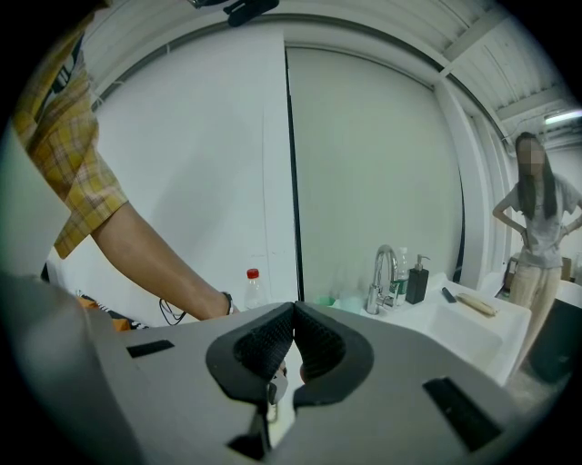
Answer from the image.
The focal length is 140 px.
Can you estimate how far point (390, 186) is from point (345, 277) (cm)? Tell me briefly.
Roughly 60.5 cm.
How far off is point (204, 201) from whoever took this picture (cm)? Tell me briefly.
Roughly 44.7 cm.
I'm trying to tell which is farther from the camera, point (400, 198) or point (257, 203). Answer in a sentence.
Point (400, 198) is the farther one.
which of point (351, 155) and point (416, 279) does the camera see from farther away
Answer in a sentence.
Point (351, 155) is the farther one.
